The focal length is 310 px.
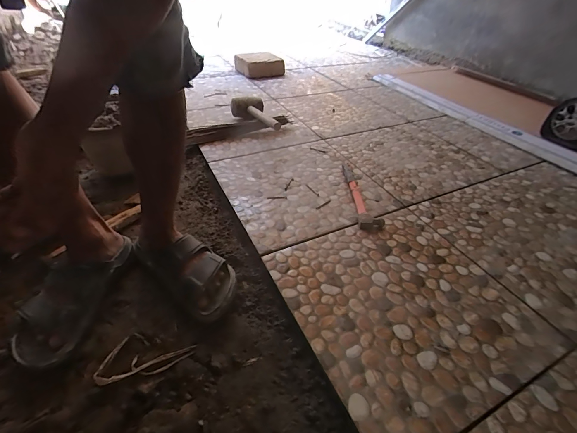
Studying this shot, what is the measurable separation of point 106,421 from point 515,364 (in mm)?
626

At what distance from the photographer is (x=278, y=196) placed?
0.775 metres

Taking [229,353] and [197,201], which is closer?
[229,353]

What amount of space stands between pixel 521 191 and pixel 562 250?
0.211 m

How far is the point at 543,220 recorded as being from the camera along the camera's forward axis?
0.771 m

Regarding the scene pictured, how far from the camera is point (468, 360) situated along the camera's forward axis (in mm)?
487

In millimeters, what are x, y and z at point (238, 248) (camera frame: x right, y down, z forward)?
(-112, 72, 685)

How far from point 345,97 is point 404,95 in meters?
0.259

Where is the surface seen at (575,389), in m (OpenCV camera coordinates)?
(0.429, 0.258, 0.457)

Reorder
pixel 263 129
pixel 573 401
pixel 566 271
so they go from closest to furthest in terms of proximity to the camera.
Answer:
pixel 573 401 < pixel 566 271 < pixel 263 129

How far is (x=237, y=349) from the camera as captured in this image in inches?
20.38

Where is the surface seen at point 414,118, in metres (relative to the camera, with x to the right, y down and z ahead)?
(0.492, -0.381, 1.192)

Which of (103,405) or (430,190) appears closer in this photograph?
(103,405)

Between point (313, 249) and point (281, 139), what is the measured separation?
0.502 meters

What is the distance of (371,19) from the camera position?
7.753 feet

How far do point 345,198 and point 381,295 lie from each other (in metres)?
0.290

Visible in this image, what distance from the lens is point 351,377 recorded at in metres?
0.459

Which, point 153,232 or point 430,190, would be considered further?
point 430,190

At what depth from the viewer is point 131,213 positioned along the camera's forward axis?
720 millimetres

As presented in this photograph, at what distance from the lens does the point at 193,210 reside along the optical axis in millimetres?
774

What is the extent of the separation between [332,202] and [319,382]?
428mm

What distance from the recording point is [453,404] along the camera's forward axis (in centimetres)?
43.6

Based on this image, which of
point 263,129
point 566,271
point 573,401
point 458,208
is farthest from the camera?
point 263,129
